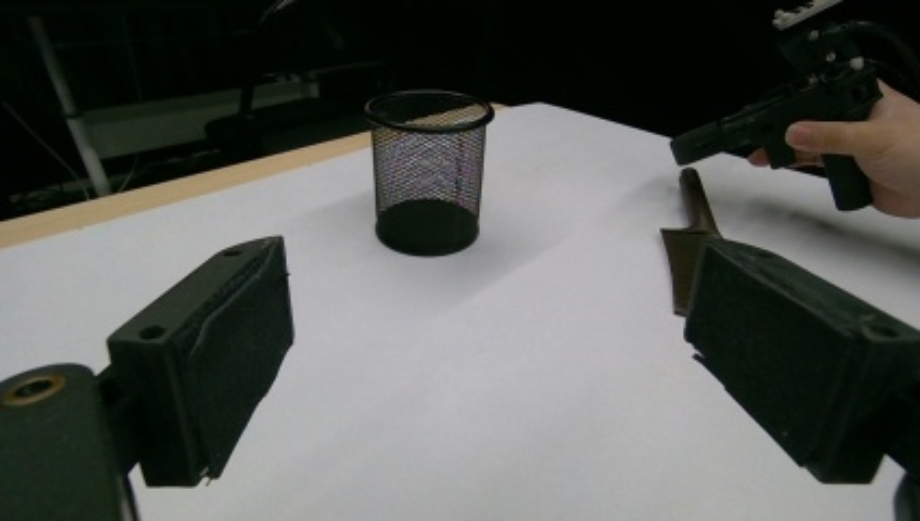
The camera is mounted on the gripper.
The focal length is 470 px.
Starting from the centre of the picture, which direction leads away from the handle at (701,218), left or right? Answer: left
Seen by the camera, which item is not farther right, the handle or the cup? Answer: the cup
